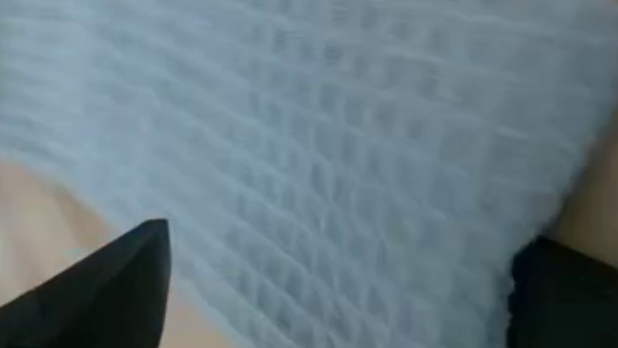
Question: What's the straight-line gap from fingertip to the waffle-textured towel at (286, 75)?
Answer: roughly 3.6 centimeters

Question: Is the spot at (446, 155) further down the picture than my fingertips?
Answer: no

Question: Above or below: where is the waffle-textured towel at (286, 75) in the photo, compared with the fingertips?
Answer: above

